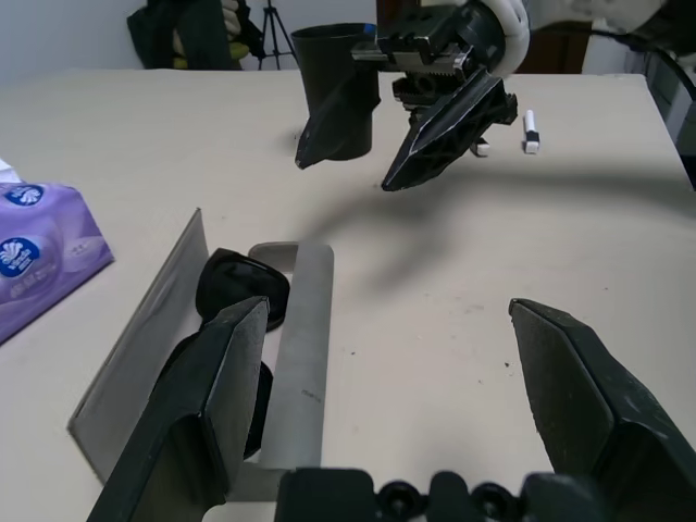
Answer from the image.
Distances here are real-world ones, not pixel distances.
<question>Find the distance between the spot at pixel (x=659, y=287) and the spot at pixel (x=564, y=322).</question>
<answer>196 millimeters</answer>
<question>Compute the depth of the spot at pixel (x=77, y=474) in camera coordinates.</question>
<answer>181 millimeters</answer>
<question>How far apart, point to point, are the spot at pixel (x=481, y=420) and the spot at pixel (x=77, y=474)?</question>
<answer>176 millimeters</answer>
